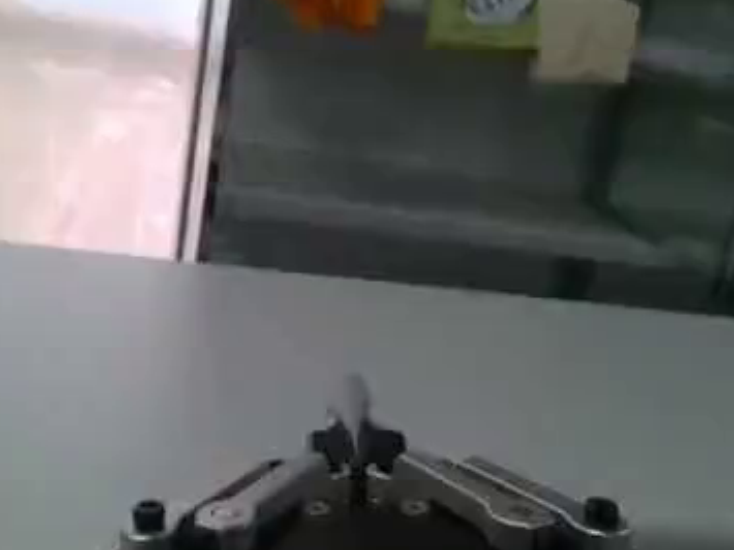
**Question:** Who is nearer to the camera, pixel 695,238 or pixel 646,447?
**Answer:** Pixel 646,447.

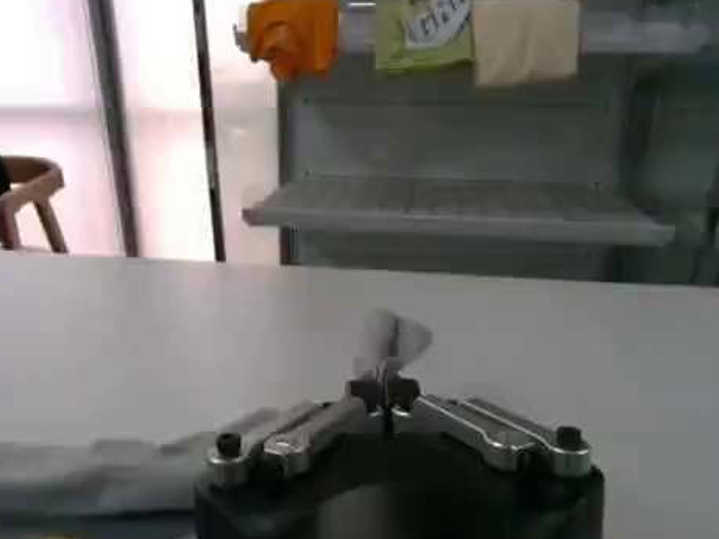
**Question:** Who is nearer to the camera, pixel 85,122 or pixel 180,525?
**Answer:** Pixel 180,525.

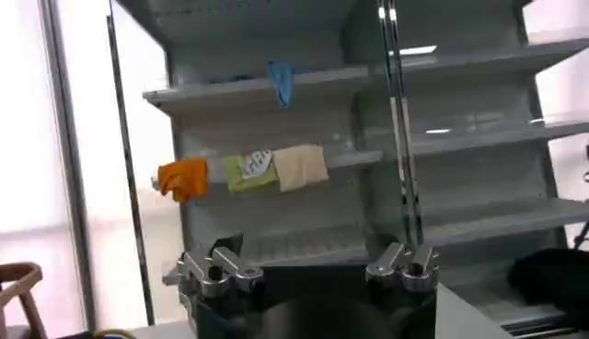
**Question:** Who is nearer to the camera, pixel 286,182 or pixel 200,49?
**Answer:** Pixel 286,182.

